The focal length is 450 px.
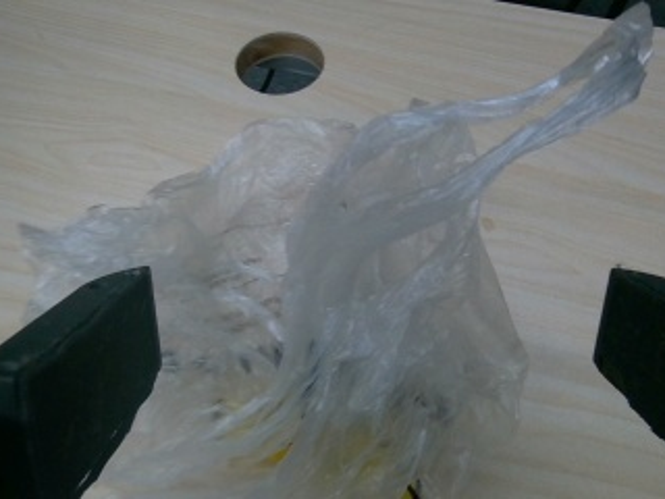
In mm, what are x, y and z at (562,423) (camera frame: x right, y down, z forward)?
(85, 65, 167)

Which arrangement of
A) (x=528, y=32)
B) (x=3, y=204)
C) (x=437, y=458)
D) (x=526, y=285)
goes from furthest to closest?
(x=528, y=32)
(x=3, y=204)
(x=526, y=285)
(x=437, y=458)

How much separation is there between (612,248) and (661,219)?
3.1 centimetres

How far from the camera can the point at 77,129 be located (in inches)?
9.15

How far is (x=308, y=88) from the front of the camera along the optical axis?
0.798 ft

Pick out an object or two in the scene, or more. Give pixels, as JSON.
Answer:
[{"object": "bag", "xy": [310, 344]}]

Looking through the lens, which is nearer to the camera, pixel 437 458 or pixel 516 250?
pixel 437 458

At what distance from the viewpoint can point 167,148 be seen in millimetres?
226

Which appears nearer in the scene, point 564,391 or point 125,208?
point 564,391

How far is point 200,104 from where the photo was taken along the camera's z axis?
23.9 centimetres

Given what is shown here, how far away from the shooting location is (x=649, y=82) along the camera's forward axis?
0.797 ft

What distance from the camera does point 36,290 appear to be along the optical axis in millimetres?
187

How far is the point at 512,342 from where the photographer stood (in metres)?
0.177

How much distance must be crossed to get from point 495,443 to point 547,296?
6.5cm

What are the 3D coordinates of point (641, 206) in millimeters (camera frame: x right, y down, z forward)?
(143, -20, 207)

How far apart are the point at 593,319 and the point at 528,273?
31 millimetres

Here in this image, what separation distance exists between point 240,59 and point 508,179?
16.1 cm

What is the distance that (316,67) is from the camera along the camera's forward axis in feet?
0.874
